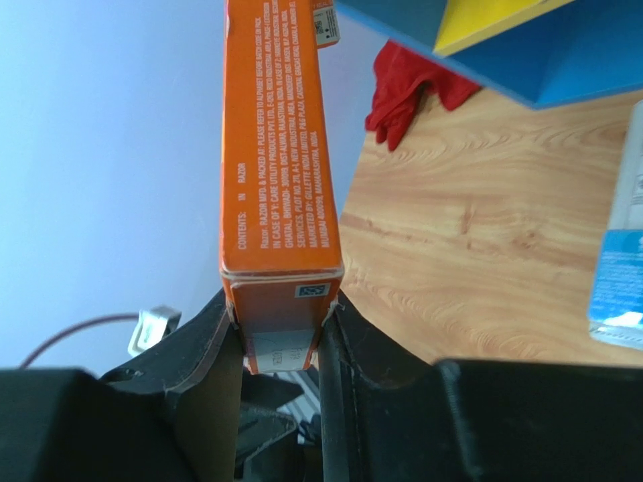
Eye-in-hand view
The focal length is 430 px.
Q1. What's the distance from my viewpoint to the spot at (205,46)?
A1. 0.720 m.

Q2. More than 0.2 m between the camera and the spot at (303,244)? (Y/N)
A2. N.

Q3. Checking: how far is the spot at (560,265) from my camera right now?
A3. 0.395 m.

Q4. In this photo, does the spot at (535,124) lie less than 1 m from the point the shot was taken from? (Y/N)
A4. Y.

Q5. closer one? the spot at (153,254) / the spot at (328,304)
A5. The spot at (328,304).

